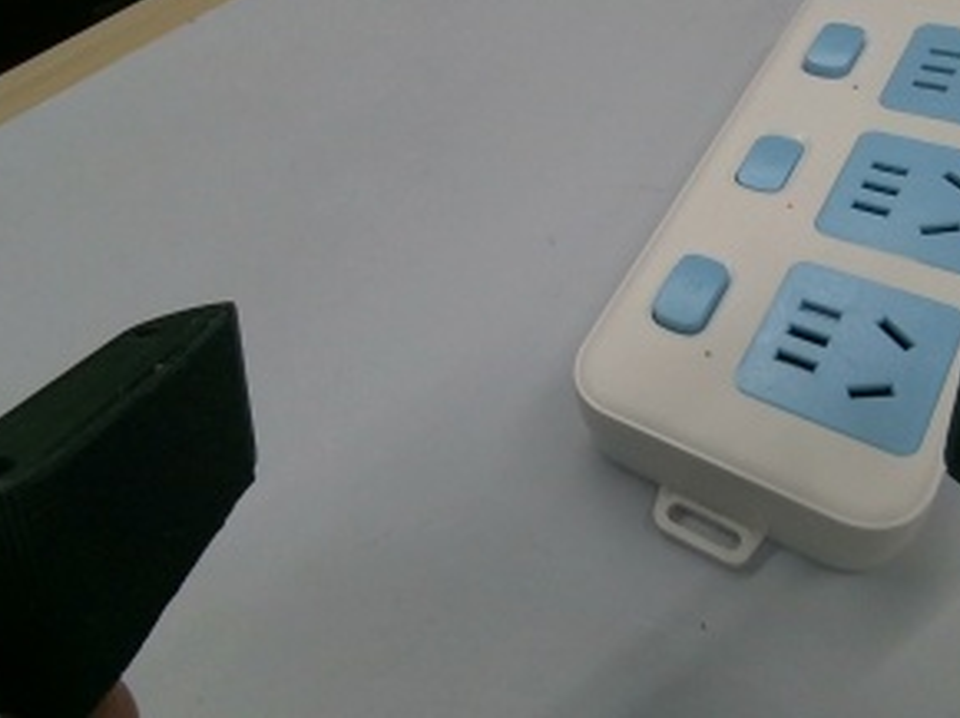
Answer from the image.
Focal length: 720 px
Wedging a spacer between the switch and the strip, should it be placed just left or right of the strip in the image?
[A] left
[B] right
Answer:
[A]
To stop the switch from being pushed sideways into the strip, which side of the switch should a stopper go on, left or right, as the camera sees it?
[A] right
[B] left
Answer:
[A]
